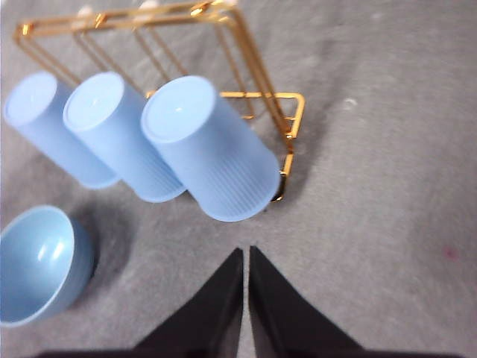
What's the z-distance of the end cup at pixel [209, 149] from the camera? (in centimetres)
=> 22 centimetres
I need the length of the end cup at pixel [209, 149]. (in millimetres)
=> 126 millimetres
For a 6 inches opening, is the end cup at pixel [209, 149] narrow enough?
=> yes
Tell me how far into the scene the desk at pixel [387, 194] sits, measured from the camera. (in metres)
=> 0.30 metres
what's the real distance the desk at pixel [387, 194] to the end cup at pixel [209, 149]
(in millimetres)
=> 170 millimetres
